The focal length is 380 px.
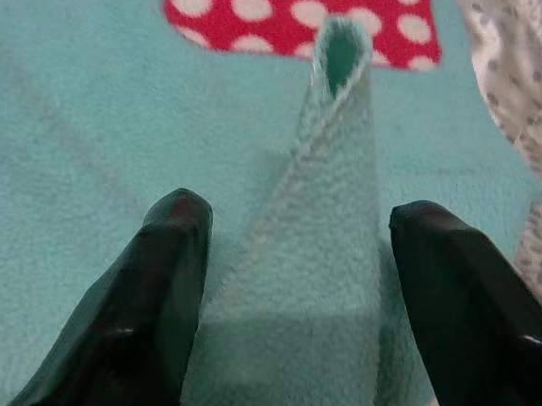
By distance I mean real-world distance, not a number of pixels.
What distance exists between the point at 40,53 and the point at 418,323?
0.468 ft

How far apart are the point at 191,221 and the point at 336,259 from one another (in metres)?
0.033

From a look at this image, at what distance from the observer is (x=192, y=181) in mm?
118

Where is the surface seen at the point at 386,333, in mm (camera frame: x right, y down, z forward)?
(26, 30, 88)

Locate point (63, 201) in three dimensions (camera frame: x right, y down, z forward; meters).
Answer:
(-0.059, -0.001, 0.110)

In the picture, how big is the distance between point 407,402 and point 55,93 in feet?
0.442

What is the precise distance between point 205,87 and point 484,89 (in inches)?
5.09

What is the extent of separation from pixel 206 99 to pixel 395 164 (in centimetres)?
7.0

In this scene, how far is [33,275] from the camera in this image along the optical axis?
10.0 cm

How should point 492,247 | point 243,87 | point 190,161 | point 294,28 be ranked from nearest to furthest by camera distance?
point 492,247 → point 190,161 → point 243,87 → point 294,28

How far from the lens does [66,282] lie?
101 mm

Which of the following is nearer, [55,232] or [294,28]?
[55,232]

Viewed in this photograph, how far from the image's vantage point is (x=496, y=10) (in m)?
0.212

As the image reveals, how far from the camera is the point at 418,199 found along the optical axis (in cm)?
12.4

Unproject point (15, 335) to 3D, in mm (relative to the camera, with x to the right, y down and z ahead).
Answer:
(-62, 32, 94)

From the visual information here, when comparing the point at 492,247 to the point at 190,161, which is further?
the point at 190,161

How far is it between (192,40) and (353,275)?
11.2cm

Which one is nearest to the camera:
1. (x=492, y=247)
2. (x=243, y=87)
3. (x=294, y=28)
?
(x=492, y=247)

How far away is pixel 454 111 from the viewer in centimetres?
16.2

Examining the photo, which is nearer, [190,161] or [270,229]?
[270,229]

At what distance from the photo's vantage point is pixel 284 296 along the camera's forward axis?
0.279 feet

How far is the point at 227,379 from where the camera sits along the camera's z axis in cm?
8.2

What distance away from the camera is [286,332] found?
8.3 centimetres
